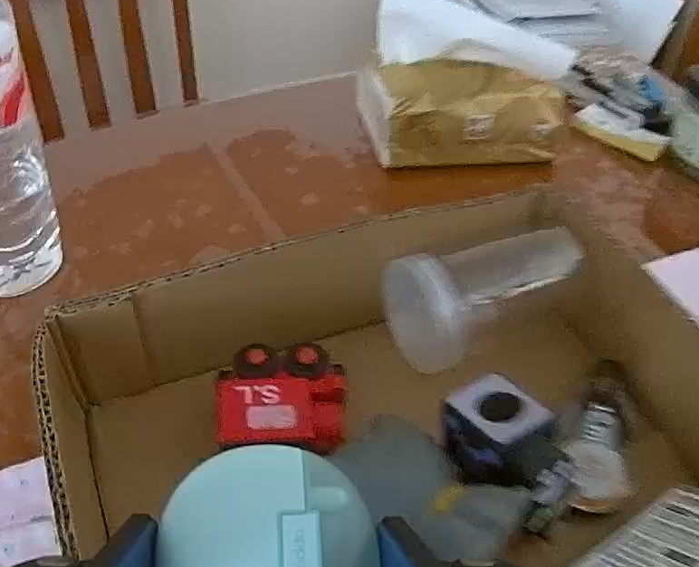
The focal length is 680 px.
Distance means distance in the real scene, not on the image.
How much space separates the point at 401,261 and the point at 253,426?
0.098 m

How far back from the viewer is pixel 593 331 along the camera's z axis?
12.53 inches

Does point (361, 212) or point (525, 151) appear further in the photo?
point (525, 151)

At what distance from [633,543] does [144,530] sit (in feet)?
0.579

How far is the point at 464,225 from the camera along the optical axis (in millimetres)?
312

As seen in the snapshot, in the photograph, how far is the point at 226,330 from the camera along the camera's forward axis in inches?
11.45

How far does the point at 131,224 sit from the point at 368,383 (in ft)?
0.655

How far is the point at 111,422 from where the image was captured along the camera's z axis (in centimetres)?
27.6

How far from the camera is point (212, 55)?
1172mm

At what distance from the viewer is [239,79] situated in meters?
1.228

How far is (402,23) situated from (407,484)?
316 mm

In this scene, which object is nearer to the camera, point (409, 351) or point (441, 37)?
point (409, 351)

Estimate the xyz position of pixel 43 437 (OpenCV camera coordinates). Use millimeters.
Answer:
(-100, 49, 201)

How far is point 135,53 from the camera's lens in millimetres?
1029

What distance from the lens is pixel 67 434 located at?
0.219 m

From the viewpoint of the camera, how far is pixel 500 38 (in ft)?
1.324

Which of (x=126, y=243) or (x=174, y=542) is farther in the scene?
(x=126, y=243)

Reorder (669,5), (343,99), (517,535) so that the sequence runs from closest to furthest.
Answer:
(517,535)
(343,99)
(669,5)

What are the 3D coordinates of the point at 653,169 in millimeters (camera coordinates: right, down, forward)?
(243, -96, 496)

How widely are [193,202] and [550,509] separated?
0.305 metres

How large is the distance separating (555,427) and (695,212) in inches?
12.39

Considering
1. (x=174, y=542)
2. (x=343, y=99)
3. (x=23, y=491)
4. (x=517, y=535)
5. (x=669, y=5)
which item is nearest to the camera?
(x=174, y=542)

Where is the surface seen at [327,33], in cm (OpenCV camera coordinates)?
(-3.3, -49.0, 125.3)
